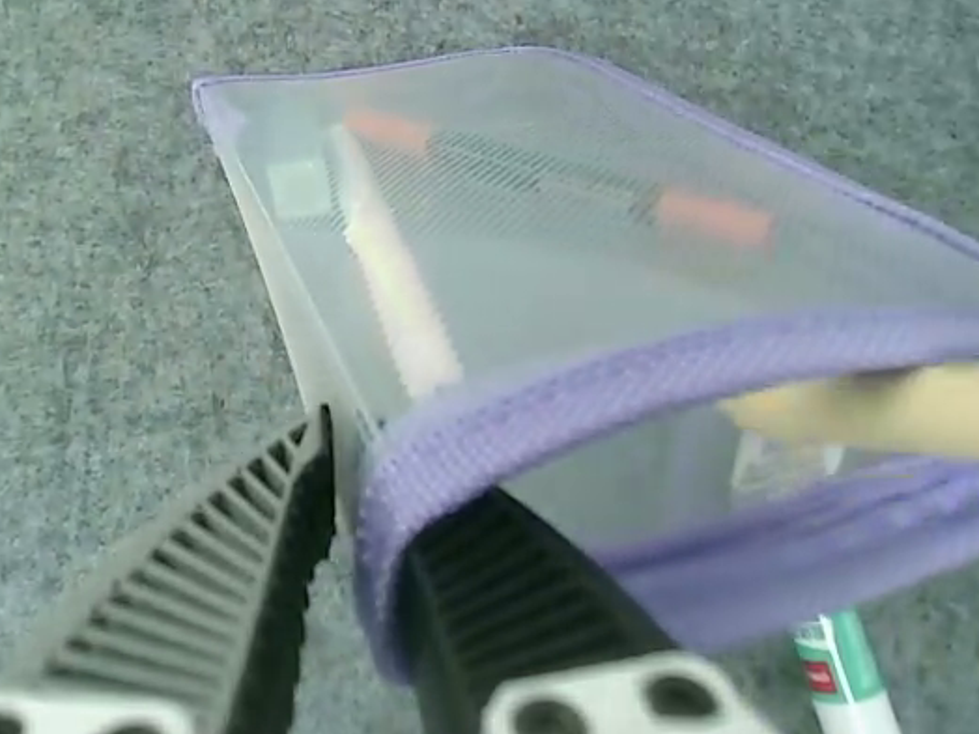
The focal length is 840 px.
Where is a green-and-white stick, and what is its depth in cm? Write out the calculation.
Position in the image: (837, 682)
Opposite edges: (811, 696), (878, 672)
Size in pixels = √((878 - 811)² + (696 - 672)²) = 71 px
True size ≈ 2.0 cm
Depth = focal length × true size / size in pixels = 840 × 2.0 / 71 = 23.7 cm
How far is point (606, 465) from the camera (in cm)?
23.9
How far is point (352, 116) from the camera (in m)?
0.262
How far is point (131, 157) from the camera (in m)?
0.280
